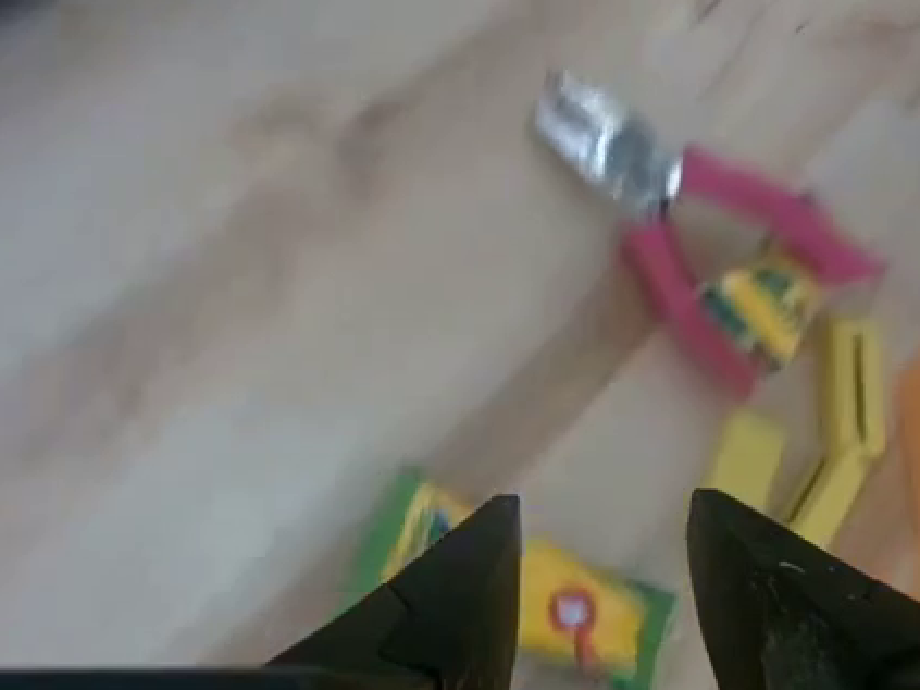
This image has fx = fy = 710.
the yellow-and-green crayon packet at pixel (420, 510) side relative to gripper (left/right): Left
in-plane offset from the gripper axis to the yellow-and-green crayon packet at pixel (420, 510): Left 4.8 centimetres, down 4.6 centimetres
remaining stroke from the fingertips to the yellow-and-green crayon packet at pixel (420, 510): 8.7 centimetres
